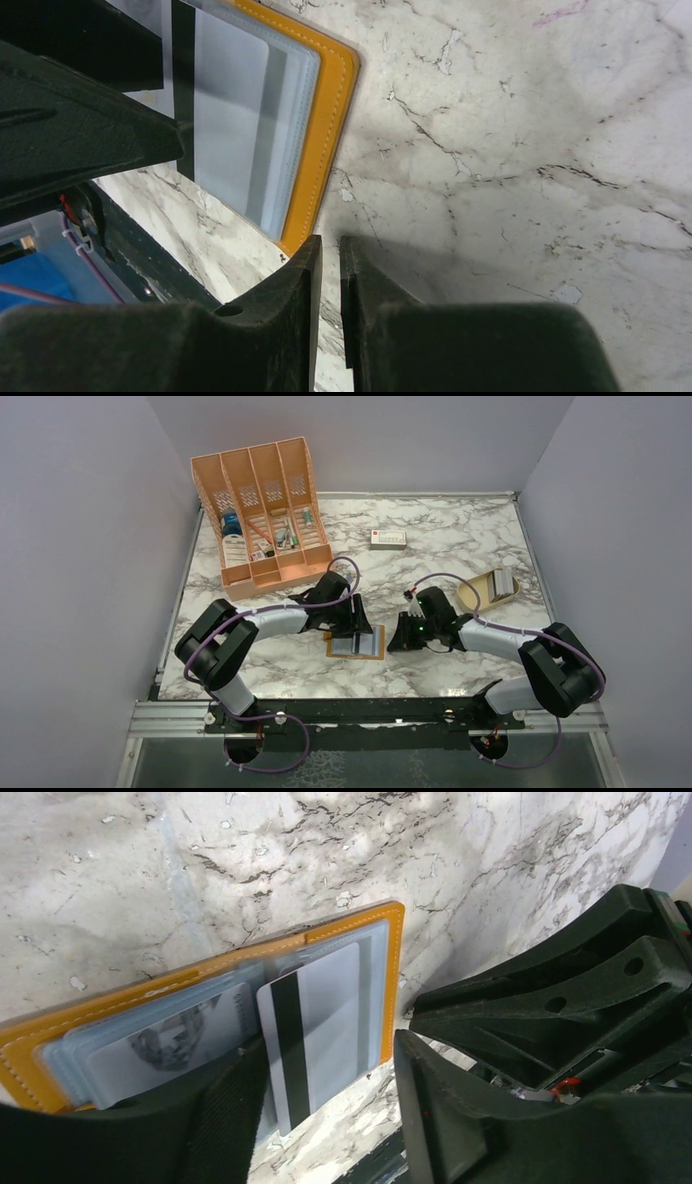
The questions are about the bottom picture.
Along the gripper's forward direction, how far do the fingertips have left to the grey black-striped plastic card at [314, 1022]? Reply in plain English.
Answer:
The along-axis distance from the fingertips to the grey black-striped plastic card at [314, 1022] works out to 1 centimetre.
